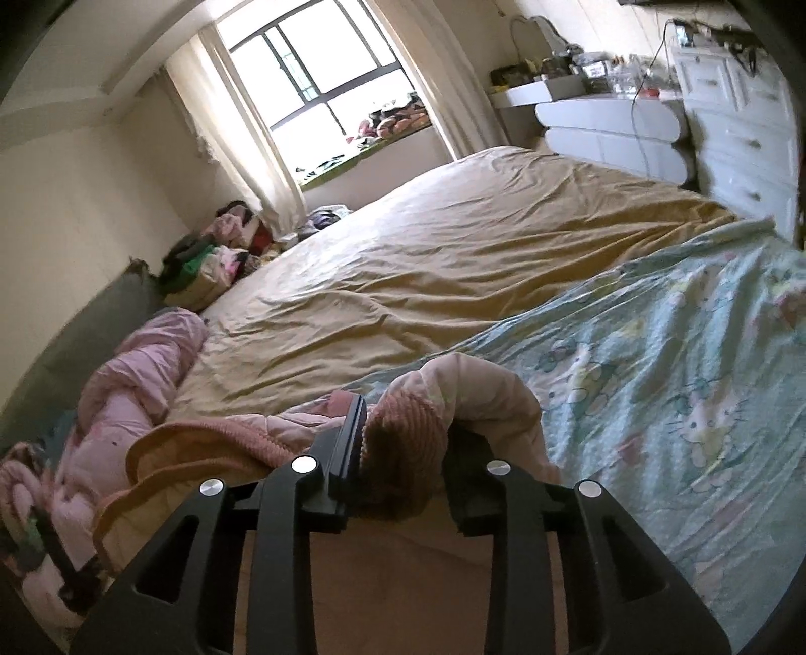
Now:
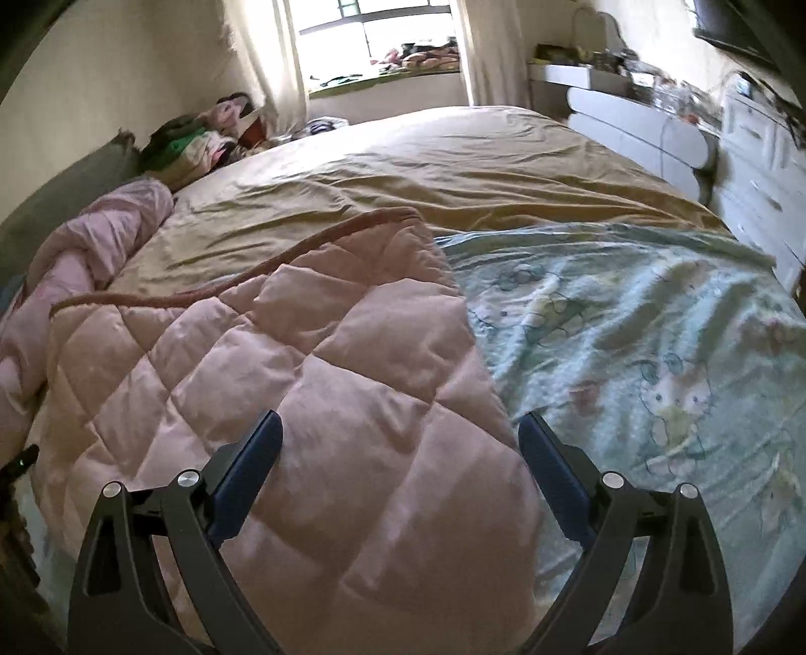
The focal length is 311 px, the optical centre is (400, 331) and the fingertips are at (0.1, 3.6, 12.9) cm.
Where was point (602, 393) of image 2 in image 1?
[644, 441]
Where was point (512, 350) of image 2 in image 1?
[565, 429]
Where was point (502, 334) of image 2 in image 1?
[554, 415]
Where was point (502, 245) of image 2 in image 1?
[535, 327]
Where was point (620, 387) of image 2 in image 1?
[659, 429]
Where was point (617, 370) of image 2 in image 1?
[655, 414]
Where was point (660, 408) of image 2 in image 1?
[696, 434]
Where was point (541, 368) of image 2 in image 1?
[591, 436]
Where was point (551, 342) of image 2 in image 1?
[596, 409]
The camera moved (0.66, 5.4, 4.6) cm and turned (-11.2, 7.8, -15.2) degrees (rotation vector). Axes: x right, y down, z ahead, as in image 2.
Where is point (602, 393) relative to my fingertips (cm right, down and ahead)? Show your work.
In image 1: (644, 441)
Lens distortion: too large to triangulate
Depth ≈ 18.3 cm
Right of the camera ≈ 14.3 cm
Down from the camera ≈ 4.4 cm
Offset = (right, down, depth) - fingertips = (14.3, 4.4, 18.3) - (0.1, 3.6, 12.9) = (14.2, 0.8, 5.4) cm
Between the fingers? no
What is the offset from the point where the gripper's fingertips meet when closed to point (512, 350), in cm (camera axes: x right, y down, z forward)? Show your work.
In image 1: (565, 429)
Lens distortion: too large to triangulate
Depth ≈ 22.5 cm
Right of the camera ≈ 8.5 cm
Down from the camera ≈ 1.4 cm
Offset = (right, down, depth) - fingertips = (8.5, 1.4, 22.5) - (0.1, 3.6, 12.9) = (8.4, -2.2, 9.6) cm
Between the fingers? no
